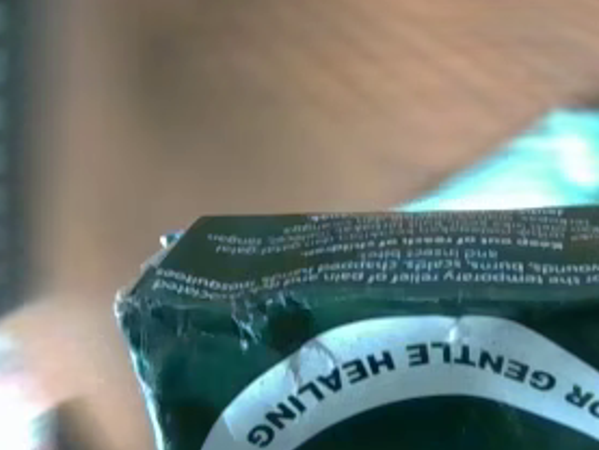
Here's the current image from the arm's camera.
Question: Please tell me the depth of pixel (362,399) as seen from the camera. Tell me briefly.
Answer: It's about 2.6 inches away.

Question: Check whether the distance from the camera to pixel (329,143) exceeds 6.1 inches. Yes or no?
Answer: Yes.

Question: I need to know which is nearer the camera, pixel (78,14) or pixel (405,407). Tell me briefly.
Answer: The nearer one is pixel (405,407).

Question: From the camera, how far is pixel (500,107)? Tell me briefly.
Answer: That's 8.5 inches.

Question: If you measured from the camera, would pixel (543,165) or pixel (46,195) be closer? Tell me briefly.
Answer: Pixel (543,165) is closest.

